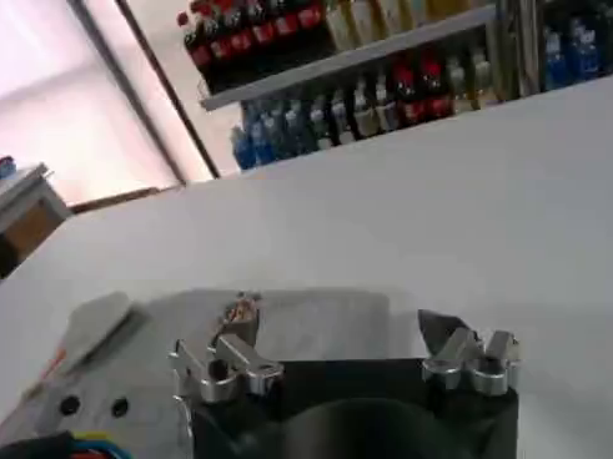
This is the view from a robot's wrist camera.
What is the depth value of the surface at 244,278? (in cm) Leave out the unit.
39.0
Give the depth of the surface at 551,376 relative to the camera. (in cm) Leave out the unit.
21.3
dist the surface at 315,270 to the surface at 358,357? (in cm) Leave out the unit.
10.5
Please report the distance between the lens and the surface at 358,357. (in cm) Leave out the unit.
27.2
i need the depth for the surface at 552,20
(in cm) Leave out the unit.
116.8
Is the surface at 315,270 at less than 80 centimeters from the camera?
yes
Which object has the greater depth, the surface at 0,144 or the surface at 467,185?
surface at 0,144
